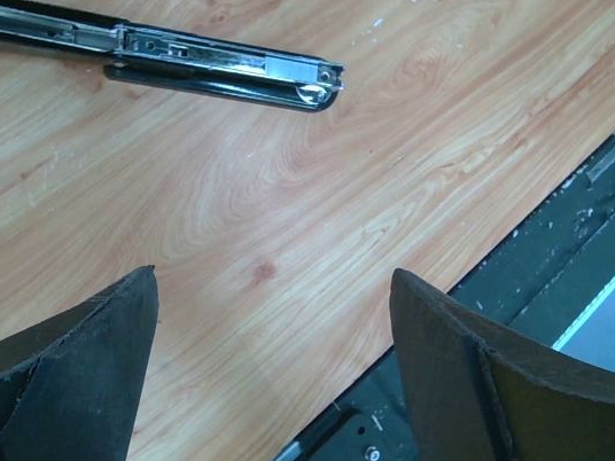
Operator: Roughly how far is the spot at pixel (371, 326) from the spot at pixel (200, 159) in the actual scene?
Robot: 18.1 centimetres
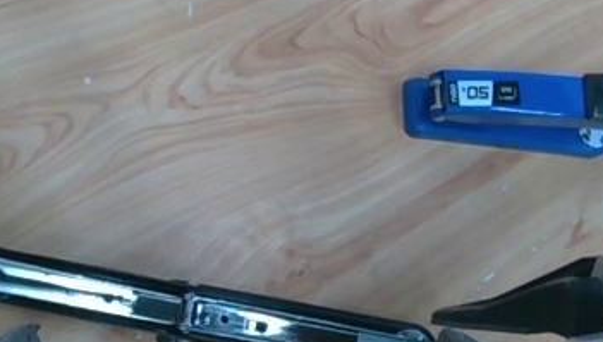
Operator: Roughly how far is the spot at pixel (310, 201) from the spot at pixel (24, 183) in the actual scene?
Robot: 14.1 centimetres
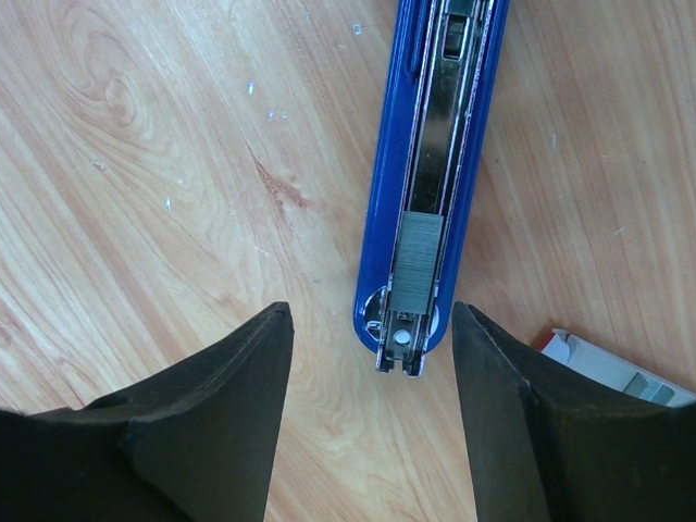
Operator: Roughly how far is the spot at pixel (346, 135) from the spot at pixel (295, 131) in the actual scene?
Robot: 1.8 centimetres
